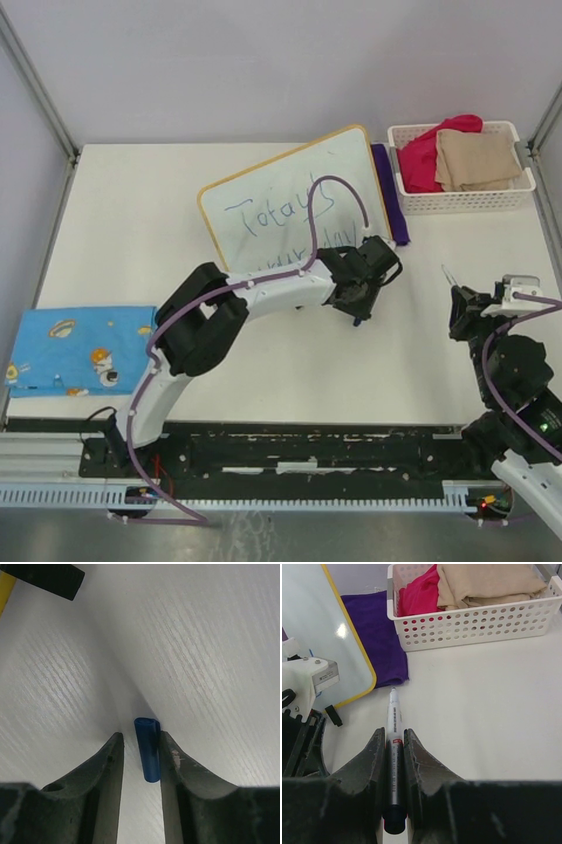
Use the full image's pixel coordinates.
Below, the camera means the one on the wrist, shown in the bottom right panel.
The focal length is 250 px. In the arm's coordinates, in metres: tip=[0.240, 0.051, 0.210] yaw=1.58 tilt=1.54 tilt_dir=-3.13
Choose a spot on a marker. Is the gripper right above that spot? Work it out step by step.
Marker: pixel (394, 716)
Going straight down, the gripper lands at: (395, 733)
Error right in the image ≈ -0.002 m
Error up in the image ≈ 0.018 m
Image right, in the arm's axes = (cos(yaw), sin(yaw)) = (cos(1.58), sin(1.58)) = (-0.009, 1.000)
Image up, in the arm's axes = (-sin(yaw), cos(yaw)) = (-1.000, -0.009)
Move = error right × image right + error up × image up = -0.002 × (-0.009, 1.000) + 0.018 × (-1.000, -0.009) = (-0.018, -0.002) m
New position = tip + move = (0.240, 0.051) + (-0.018, -0.002) = (0.222, 0.049) m
Length of the move = √((-0.018)² + (-0.002)²) = 0.018 m
Lined up (within 0.02 m)? 0.018 < 0.02, so yes
